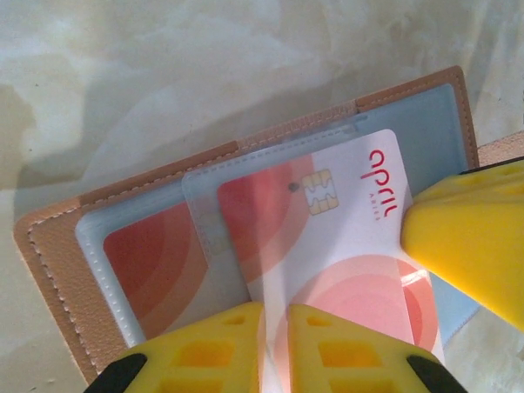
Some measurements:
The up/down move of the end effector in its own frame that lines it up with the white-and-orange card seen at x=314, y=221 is 2.4 centimetres up.
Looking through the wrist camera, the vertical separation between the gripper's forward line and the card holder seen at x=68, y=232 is 2.9 centimetres up.
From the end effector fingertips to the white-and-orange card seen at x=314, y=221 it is 2.9 centimetres.
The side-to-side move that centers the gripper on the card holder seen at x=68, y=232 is 4.9 centimetres left.
